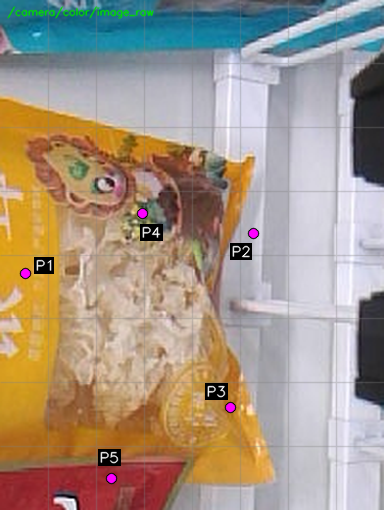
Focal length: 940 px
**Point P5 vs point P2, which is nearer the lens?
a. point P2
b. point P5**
b

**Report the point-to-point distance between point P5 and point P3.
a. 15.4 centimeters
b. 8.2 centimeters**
b

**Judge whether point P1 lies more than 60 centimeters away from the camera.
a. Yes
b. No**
b

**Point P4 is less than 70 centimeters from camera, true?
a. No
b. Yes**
b

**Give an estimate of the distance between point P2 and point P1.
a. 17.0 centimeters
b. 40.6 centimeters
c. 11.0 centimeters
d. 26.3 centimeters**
a

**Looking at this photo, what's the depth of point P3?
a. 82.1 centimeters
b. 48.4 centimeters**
b

